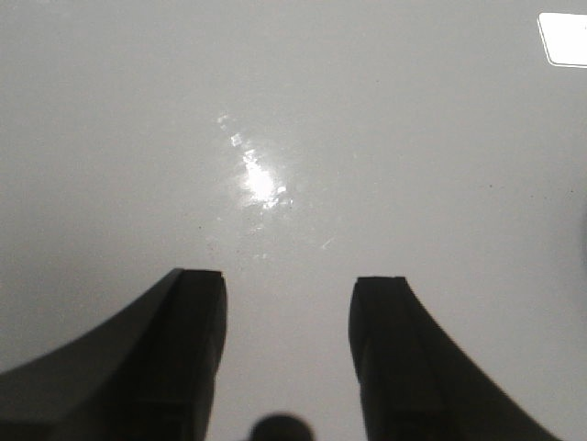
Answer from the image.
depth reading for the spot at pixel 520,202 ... 36.1 cm
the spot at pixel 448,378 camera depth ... 7.9 cm
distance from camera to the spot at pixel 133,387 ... 7.8 cm
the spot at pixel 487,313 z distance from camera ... 31.9 cm
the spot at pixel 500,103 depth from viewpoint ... 40.8 cm
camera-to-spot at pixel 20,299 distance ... 31.4 cm
